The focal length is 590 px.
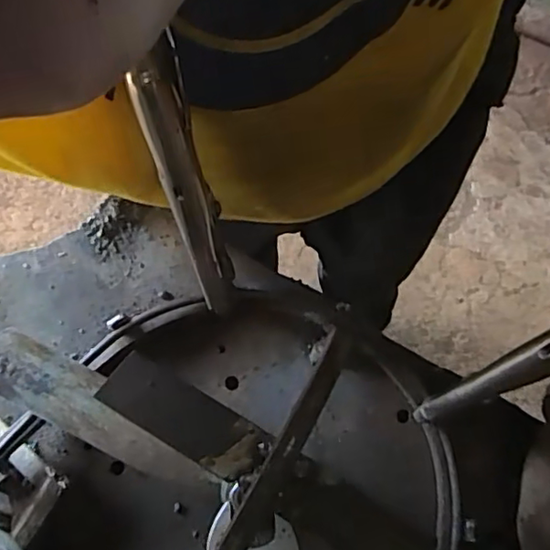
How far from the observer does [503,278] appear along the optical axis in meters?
1.267

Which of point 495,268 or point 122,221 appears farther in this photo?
point 495,268

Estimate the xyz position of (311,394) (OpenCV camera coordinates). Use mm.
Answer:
(14, 48, 237)

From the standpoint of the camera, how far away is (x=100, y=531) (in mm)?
312

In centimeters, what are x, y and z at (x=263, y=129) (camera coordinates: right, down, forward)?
(-0.6, -6.5, 27.3)

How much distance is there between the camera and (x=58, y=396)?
275 millimetres

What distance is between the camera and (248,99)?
0.257m

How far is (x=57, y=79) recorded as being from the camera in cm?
16.3

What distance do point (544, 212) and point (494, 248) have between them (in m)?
0.153

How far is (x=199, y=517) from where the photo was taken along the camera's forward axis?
0.312 m

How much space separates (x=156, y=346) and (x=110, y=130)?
0.123 m

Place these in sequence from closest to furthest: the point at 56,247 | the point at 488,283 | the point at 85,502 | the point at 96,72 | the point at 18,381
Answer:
the point at 96,72, the point at 18,381, the point at 85,502, the point at 56,247, the point at 488,283

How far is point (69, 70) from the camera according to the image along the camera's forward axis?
0.531 ft

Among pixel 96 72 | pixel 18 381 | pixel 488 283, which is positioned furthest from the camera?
pixel 488 283

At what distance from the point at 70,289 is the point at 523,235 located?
3.832ft

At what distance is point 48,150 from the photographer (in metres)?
0.269

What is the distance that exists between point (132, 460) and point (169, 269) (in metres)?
0.118

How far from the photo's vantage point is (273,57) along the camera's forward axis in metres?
0.245

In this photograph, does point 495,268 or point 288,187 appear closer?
point 288,187

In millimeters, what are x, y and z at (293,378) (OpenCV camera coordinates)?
(11, 59, 337)

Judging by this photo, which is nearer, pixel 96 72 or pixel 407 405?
pixel 96 72

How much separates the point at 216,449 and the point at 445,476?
0.479 ft

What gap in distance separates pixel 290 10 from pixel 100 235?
7.12 inches
